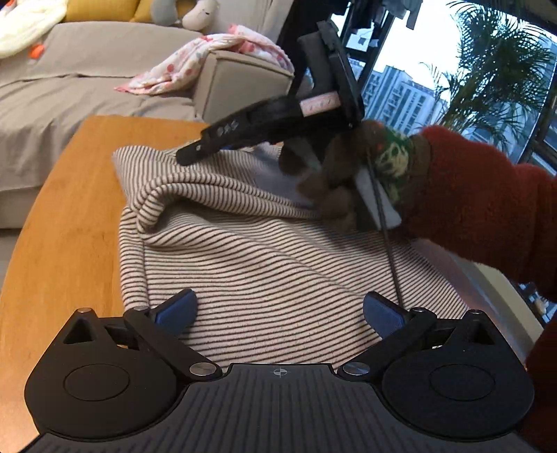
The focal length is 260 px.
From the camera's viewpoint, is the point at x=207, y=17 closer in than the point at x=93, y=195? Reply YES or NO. NO
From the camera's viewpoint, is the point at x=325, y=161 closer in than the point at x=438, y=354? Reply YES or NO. NO
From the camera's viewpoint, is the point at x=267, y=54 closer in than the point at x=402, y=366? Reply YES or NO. NO
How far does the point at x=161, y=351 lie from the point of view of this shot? Looks like 2.6 inches.
